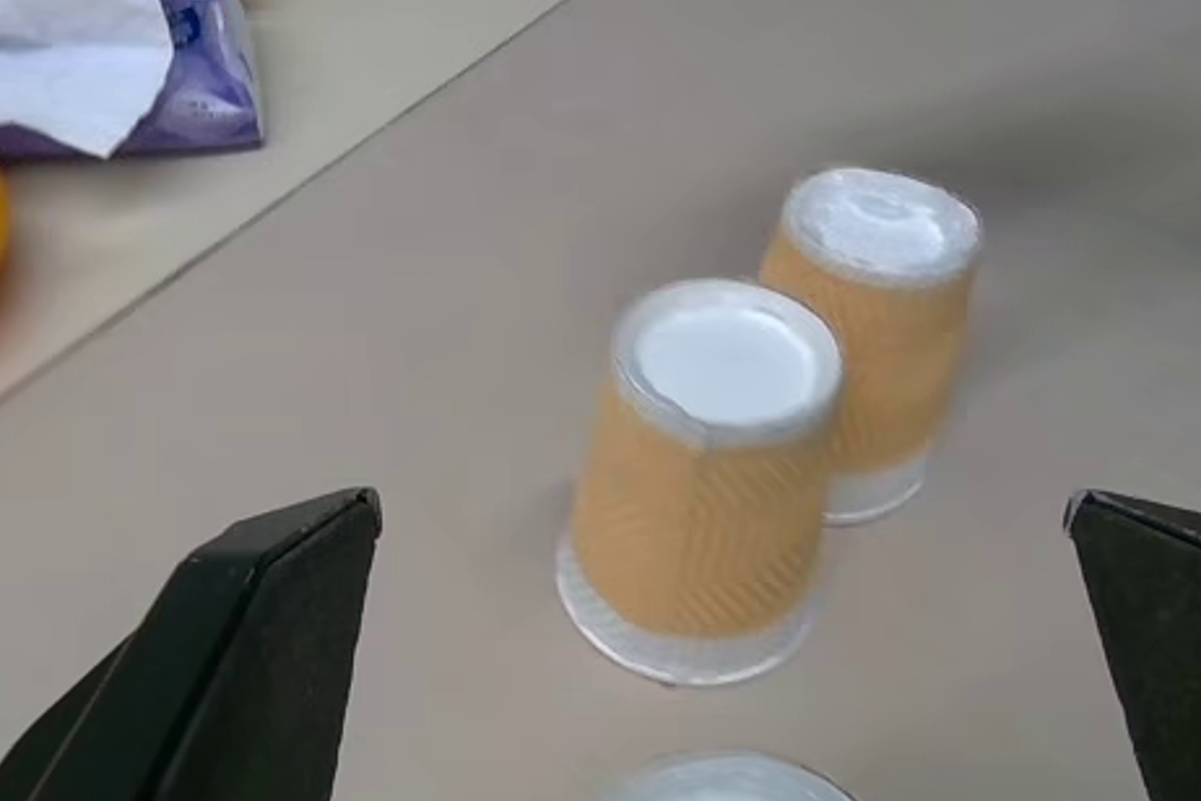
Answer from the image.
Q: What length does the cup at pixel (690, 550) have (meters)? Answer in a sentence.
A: The estimated length of the cup at pixel (690, 550) is 0.101 m.
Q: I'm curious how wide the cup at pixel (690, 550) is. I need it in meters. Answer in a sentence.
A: The real-world width of the cup at pixel (690, 550) is close to 0.057 m.
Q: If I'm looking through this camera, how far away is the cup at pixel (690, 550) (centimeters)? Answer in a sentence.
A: In camera coordinates, the cup at pixel (690, 550) has a depth of 23.6 cm.
